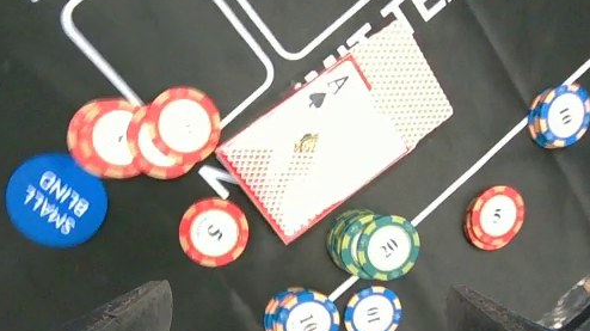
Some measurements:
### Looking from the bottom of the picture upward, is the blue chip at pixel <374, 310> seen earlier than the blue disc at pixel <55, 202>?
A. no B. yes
B.

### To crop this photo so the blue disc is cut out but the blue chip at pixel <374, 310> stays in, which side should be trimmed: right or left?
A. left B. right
A.

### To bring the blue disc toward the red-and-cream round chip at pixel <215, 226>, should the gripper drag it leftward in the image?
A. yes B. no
B.

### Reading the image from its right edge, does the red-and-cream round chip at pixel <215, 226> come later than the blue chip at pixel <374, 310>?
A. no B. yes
B.

